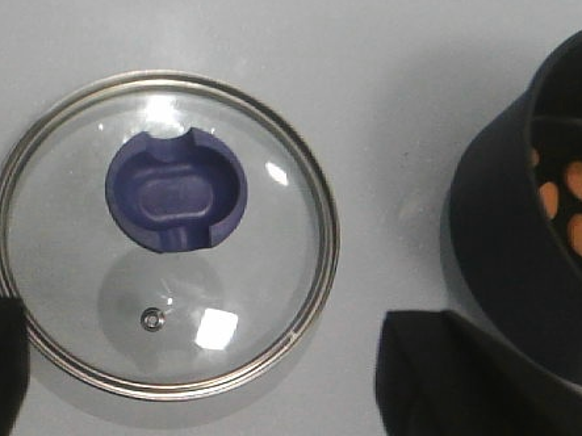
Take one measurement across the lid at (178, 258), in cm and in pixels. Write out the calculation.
Physical span: about 17.4 cm
Edges: (73, 94), (254, 377)
Span in pixels = sqrt((254 - 73)^2 + (377 - 94)^2) = 336 px
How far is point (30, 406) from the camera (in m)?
0.291
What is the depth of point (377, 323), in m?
0.324
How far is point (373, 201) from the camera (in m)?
0.348
